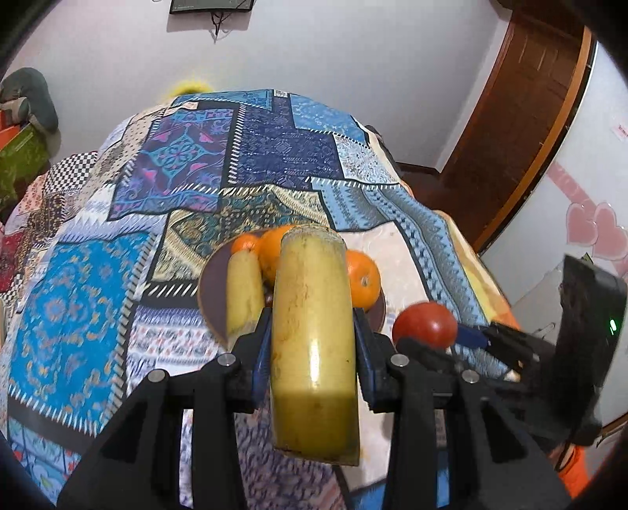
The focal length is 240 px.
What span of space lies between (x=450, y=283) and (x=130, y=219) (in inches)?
18.19

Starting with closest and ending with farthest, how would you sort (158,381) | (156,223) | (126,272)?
(158,381) < (126,272) < (156,223)

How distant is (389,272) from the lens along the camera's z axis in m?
0.296

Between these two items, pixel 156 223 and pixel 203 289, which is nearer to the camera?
pixel 203 289

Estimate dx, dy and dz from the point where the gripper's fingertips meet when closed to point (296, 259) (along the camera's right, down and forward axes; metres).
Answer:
(-0.008, -0.032, -0.020)

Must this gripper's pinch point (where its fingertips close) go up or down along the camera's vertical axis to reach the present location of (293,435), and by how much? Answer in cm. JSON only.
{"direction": "down", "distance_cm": 3.3}

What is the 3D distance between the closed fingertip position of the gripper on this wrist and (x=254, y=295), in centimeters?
7.6

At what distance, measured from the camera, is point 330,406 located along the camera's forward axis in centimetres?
7.6

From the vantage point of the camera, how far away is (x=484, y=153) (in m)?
1.527

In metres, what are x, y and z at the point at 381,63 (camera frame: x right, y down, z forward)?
(0.416, -1.191, 1.124)

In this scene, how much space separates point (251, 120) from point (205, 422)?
1.674 feet

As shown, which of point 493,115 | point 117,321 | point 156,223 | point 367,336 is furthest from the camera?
point 493,115

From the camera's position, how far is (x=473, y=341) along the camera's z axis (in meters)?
0.151

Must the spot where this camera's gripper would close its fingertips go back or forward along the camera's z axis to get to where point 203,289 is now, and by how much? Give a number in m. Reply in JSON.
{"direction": "forward", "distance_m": 0.081}

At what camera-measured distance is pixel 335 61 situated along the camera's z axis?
1.058 m

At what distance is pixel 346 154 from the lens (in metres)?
0.471

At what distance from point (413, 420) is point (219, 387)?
58 mm

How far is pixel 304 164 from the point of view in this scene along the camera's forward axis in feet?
1.384

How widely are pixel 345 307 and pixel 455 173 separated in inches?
90.45

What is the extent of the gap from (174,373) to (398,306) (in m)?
0.244

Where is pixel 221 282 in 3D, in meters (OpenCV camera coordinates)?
(-0.095, 0.030, 0.232)

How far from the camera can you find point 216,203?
0.325 meters

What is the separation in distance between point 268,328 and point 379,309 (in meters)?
0.166

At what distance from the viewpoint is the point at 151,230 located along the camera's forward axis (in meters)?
0.270

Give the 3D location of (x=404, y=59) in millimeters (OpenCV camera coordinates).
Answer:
(589, -1273, 1116)

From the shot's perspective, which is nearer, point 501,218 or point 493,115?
point 501,218

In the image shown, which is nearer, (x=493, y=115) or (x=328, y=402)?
(x=328, y=402)
